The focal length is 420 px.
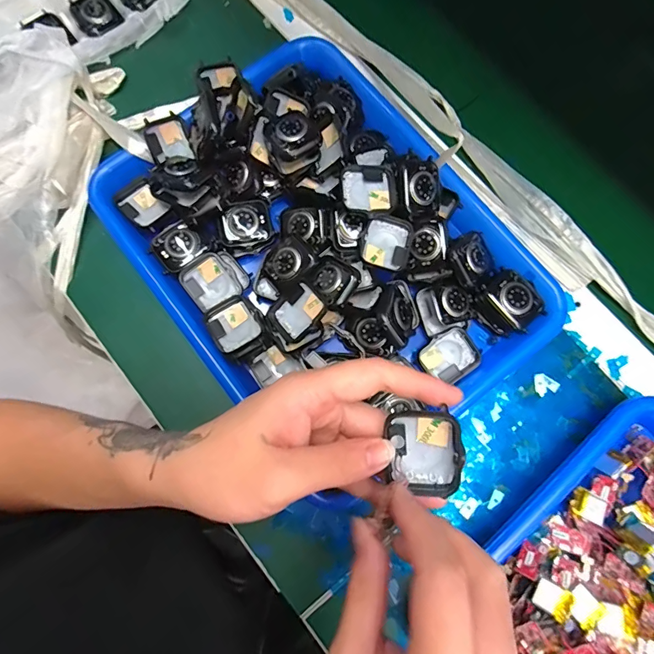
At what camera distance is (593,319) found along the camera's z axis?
1.120 feet

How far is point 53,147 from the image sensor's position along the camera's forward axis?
14.05 inches

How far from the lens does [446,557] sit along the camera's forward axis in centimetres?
16.4

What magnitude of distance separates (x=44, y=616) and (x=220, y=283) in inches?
9.14

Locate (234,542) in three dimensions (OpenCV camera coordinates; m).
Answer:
(-0.084, 0.196, 0.377)

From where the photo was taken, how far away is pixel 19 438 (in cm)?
26.5

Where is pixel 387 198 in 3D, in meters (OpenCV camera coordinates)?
(0.047, -0.100, 0.324)

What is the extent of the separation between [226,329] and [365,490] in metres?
0.160

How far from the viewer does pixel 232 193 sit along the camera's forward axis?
34.2 centimetres

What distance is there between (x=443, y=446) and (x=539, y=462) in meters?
0.155

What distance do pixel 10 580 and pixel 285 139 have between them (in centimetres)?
32.6

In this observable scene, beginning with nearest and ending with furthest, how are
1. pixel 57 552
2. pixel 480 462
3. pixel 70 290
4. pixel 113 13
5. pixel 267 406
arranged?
pixel 267 406 < pixel 57 552 < pixel 480 462 < pixel 70 290 < pixel 113 13

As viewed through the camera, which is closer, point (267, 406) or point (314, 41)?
point (267, 406)

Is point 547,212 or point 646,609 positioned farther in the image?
point 547,212

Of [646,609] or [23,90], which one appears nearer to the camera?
[646,609]

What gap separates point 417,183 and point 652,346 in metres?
0.230

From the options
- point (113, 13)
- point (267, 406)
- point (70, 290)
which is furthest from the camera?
point (113, 13)

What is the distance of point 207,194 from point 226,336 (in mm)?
116

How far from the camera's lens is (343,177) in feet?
1.031

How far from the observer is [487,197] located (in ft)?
1.172

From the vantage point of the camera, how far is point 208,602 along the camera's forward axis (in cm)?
32.6

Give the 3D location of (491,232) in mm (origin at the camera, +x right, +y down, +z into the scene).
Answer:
(132, -76, 334)

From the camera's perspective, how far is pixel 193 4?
0.393 metres
